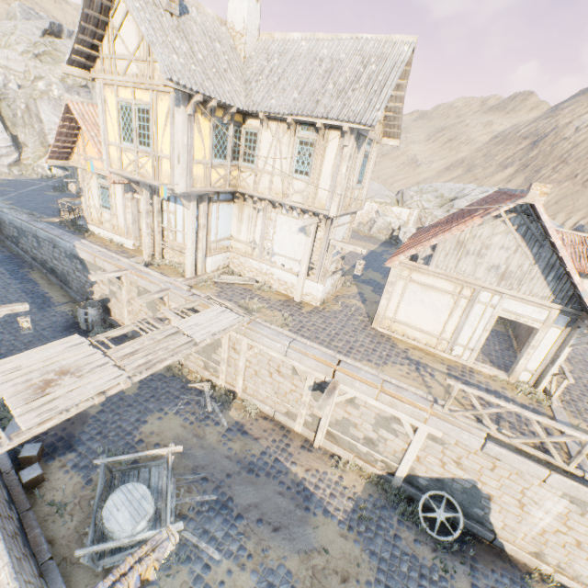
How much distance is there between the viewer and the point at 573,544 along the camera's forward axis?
298 inches

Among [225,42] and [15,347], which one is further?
[15,347]

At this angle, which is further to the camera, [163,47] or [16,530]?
[163,47]

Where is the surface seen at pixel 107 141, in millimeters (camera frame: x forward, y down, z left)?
(10977, -5711, 6980)

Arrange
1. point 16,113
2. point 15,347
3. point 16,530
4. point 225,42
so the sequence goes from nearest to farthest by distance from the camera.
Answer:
1. point 16,530
2. point 225,42
3. point 15,347
4. point 16,113

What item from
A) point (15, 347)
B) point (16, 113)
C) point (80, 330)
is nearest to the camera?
point (15, 347)

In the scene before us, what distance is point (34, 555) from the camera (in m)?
6.32

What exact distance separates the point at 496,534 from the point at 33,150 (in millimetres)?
52765

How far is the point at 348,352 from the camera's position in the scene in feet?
33.8

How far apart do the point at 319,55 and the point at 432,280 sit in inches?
366

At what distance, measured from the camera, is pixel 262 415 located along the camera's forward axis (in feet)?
37.0

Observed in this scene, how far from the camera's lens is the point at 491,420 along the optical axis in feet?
27.8

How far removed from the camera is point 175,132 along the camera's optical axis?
9.45 metres

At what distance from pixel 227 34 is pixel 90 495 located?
16.3 meters

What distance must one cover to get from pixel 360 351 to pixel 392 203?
23.9 metres

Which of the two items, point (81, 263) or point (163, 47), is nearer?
point (163, 47)

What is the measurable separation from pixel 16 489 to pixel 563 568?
570 inches

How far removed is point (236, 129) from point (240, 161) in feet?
3.84

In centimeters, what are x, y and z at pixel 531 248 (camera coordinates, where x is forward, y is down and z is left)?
(885, -137, -715)

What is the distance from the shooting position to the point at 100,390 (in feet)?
22.3

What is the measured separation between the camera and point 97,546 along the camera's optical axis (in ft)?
19.1

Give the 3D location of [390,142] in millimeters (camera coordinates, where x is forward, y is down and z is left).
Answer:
(13227, -6799, -4361)

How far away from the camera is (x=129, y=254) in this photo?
48.0ft
